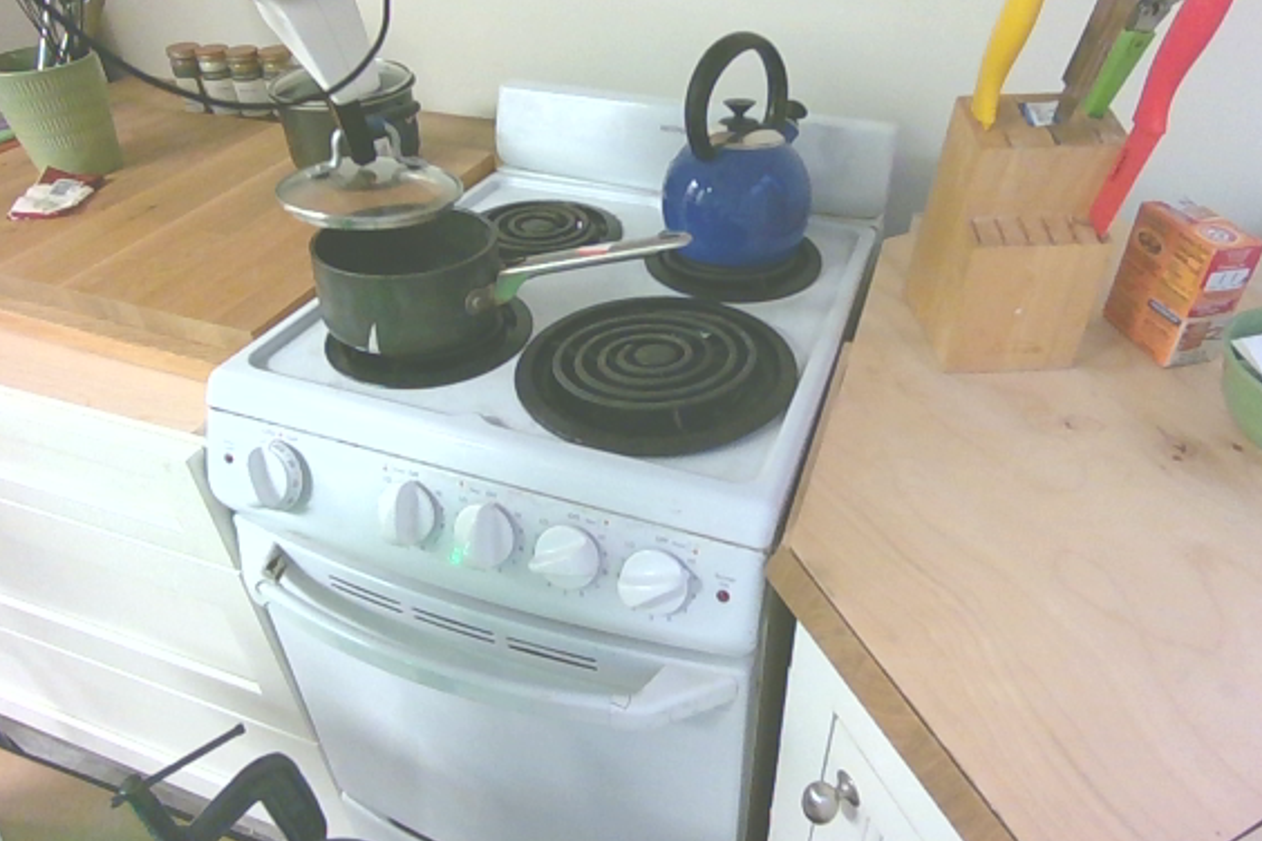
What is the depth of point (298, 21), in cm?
56.5
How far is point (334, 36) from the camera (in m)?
0.578
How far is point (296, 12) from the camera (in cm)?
56.3
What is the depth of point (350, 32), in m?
0.582
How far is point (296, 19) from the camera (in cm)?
56.4
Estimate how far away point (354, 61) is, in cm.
59.2
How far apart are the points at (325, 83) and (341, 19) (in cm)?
4.4
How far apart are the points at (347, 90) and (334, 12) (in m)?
0.052
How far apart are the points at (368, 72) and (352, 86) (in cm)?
1.4
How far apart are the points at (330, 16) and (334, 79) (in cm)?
4.0
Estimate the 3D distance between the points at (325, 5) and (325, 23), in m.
0.011
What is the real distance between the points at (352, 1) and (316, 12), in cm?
2.5
